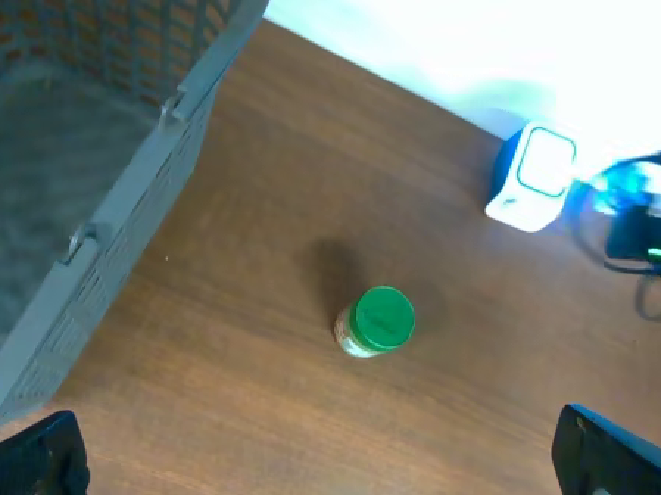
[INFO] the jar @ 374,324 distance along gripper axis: 344 millimetres
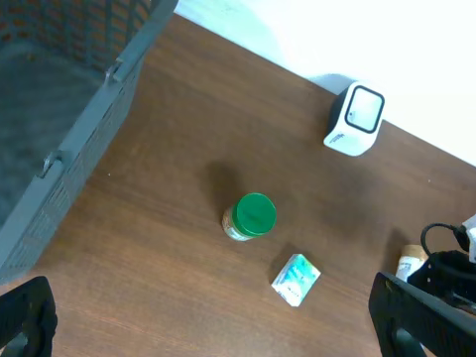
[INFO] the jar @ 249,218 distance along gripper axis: 351 millimetres
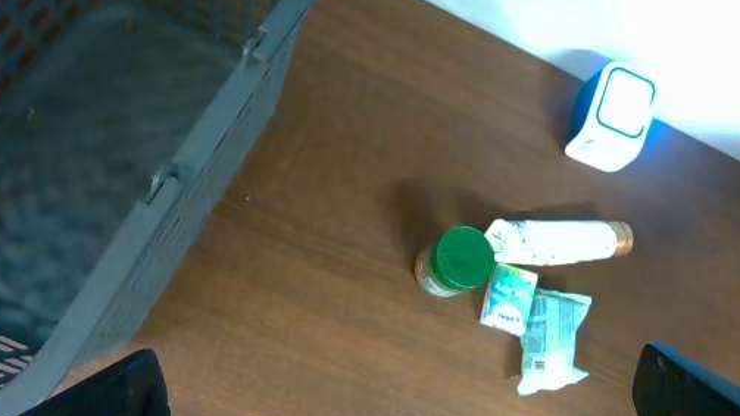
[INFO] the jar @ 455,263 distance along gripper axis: 352 millimetres
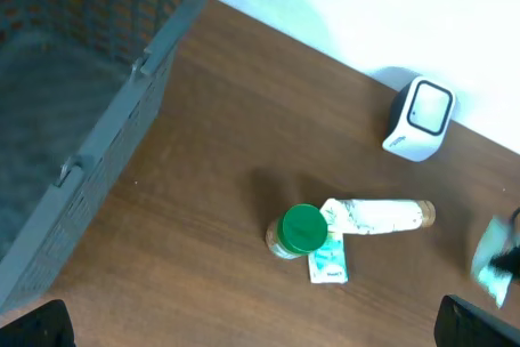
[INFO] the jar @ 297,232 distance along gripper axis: 352 millimetres
